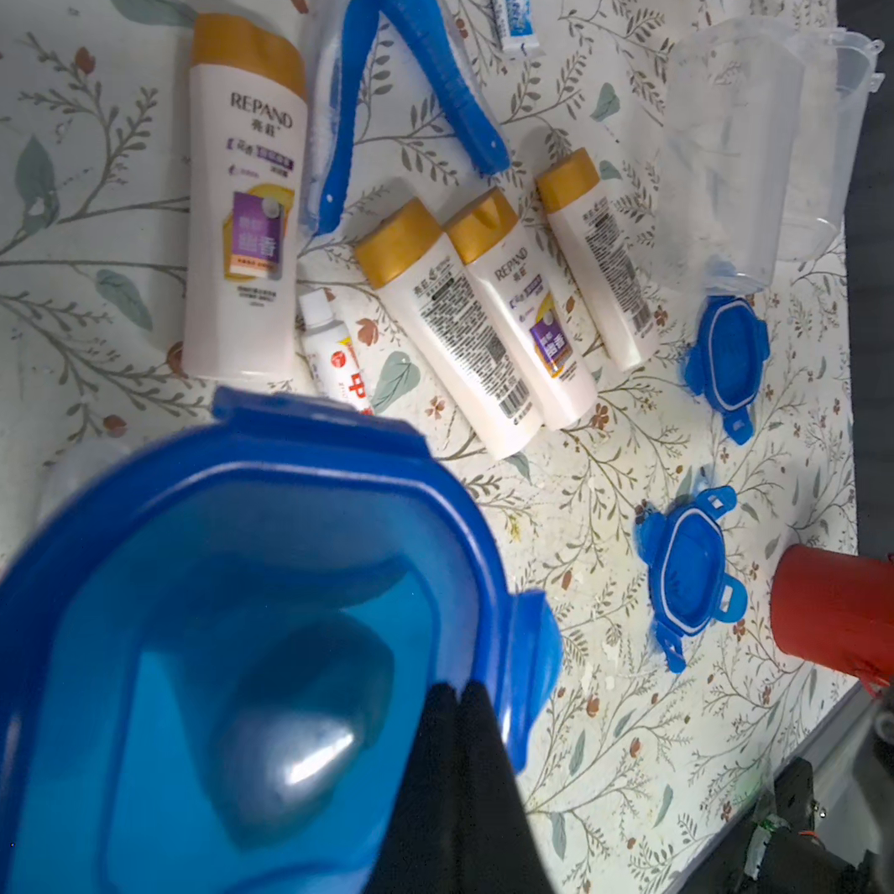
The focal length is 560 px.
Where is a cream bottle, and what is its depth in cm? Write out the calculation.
Position in the image: (410, 262)
Edge pixels: (384, 222), (528, 441)
Span in the image = √((528 - 384)² + (441 - 222)²) = 262 px
True span ≈ 11.6 cm
Depth = focal length × true span / span in the image = 560 × 11.6 / 262 = 24.8 cm
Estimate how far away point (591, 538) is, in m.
0.342
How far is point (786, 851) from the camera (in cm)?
44.3
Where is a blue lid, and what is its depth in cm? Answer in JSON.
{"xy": [729, 353], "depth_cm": 43.7}
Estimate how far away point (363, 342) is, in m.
0.252
